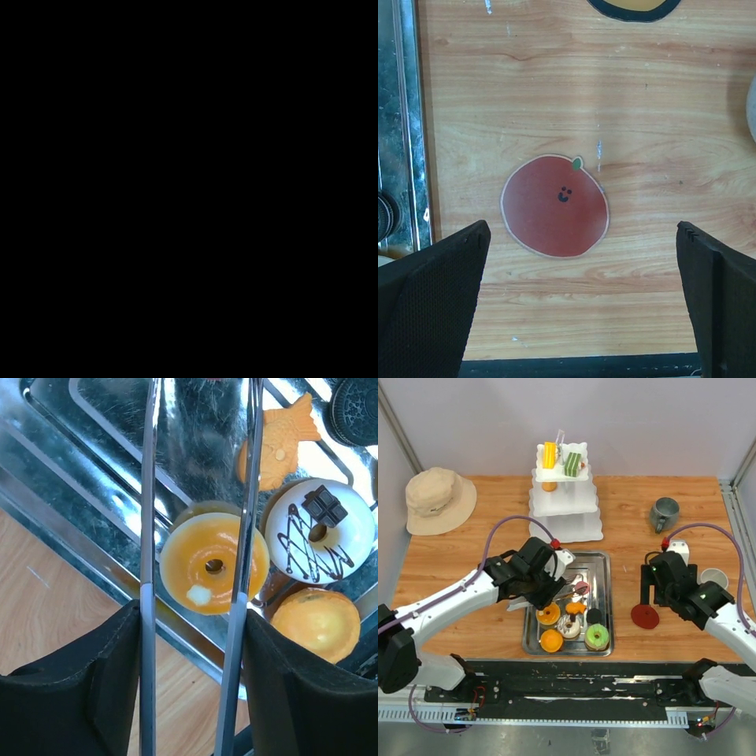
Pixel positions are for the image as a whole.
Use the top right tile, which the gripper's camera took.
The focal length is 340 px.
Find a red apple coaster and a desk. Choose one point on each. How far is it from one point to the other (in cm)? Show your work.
Red apple coaster: pixel (555, 205), depth ≈ 27.4 cm
Desk: pixel (707, 71), depth ≈ 26.6 cm
Offset in the image plane ≈ 16.1 cm
Depth offset = 27.4 - 26.6 = 0.8 cm
Distance = √(offset in the image plane² + depth offset²) = √(16.1² + 0.8²) = 16.1 cm
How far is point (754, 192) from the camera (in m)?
0.280
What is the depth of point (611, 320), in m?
0.289
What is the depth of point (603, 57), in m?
0.261
